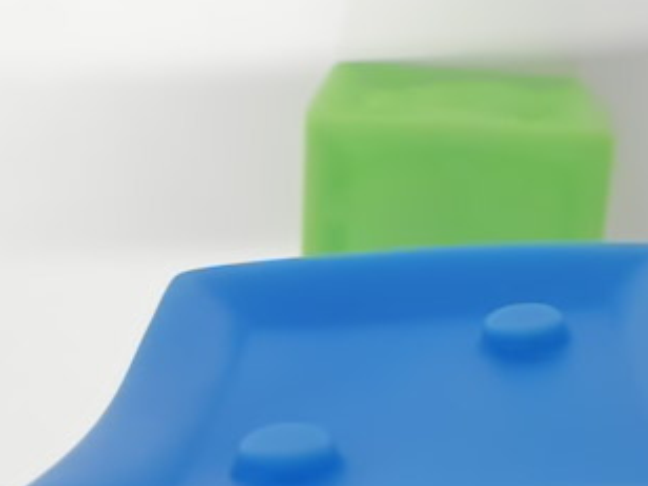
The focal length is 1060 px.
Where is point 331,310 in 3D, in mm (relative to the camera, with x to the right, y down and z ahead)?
(1, 6, 102)

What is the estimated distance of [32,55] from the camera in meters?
0.240

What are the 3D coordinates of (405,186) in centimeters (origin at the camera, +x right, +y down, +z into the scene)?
(1.4, -1.0, 18.7)

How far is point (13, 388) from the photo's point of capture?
265 millimetres

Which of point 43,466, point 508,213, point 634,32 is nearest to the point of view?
point 508,213

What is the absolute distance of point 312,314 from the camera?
102 millimetres

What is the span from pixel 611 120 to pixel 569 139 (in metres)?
0.050

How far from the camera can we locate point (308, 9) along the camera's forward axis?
0.229 metres

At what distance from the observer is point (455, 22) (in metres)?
0.226

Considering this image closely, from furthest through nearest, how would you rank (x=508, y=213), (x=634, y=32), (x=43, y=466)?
1. (x=43, y=466)
2. (x=634, y=32)
3. (x=508, y=213)

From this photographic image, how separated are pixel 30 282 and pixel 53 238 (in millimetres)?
12

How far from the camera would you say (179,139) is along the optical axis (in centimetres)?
24.1

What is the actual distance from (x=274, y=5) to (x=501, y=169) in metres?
0.072

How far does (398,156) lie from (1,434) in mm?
137

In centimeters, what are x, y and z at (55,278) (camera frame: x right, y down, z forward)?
(-6.1, 0.8, 25.5)

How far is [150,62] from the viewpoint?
237 mm

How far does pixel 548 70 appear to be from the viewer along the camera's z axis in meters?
0.226

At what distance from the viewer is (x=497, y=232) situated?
0.621 feet

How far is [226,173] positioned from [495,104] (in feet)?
0.219

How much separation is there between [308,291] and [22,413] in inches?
7.13

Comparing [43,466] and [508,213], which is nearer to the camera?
[508,213]

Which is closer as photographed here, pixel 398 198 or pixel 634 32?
pixel 398 198
